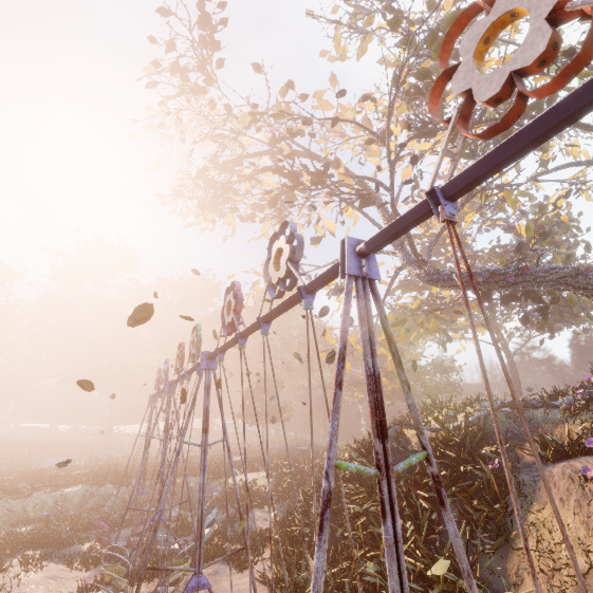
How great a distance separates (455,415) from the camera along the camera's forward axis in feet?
47.6

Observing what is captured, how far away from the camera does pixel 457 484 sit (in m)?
10.2

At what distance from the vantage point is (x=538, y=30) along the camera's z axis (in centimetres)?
200

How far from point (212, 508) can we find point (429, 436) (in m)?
9.47

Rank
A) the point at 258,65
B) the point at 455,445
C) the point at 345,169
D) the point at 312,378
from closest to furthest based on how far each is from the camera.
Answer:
1. the point at 455,445
2. the point at 258,65
3. the point at 345,169
4. the point at 312,378

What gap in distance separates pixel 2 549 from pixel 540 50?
71.5 feet

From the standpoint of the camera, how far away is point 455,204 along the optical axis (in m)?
2.54

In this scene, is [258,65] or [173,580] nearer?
[173,580]

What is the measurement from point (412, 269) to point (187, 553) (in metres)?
15.7

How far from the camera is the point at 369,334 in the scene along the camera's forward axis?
3.14m

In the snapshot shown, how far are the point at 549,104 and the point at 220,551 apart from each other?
2233cm

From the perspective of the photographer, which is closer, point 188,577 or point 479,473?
point 479,473

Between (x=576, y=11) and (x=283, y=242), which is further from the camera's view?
(x=283, y=242)

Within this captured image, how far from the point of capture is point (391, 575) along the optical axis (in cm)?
250

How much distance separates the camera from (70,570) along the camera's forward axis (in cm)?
1266

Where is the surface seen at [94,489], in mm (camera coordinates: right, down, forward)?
(-13346, 12756, 22578)

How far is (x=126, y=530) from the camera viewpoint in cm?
1647

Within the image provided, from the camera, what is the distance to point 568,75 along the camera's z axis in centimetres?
189

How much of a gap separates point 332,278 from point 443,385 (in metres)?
48.4

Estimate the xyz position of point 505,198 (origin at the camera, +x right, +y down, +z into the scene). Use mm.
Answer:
(12231, -5769, 19725)

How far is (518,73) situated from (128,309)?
75671mm

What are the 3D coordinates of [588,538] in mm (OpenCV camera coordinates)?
(6141, 5085, 7297)

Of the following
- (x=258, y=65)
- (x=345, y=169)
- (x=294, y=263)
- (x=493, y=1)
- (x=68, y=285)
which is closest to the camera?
(x=493, y=1)
